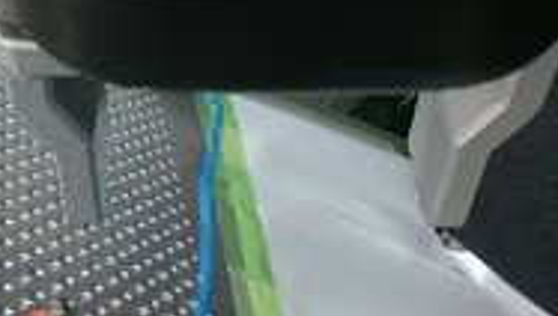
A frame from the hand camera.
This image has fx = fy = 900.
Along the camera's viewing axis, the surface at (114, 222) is 63.0 centimetres out.
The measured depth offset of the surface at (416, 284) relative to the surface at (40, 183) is 21.2 centimetres.
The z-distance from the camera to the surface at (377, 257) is 82.7 centimetres.
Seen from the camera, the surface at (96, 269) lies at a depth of 57.8 centimetres.
